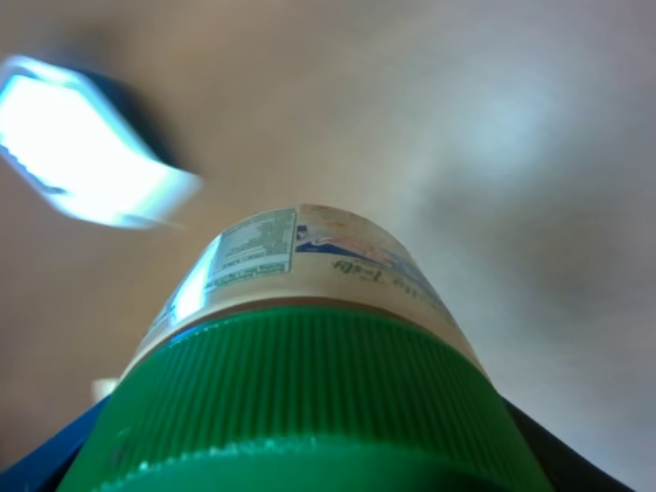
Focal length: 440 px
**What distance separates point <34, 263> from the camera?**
About 0.493 m.

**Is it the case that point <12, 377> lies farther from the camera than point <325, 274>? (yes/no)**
Yes.

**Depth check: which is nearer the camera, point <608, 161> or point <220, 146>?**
Point <608, 161>.

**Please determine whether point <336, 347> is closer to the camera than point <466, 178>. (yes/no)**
Yes.

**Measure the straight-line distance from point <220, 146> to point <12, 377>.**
About 0.421 m.

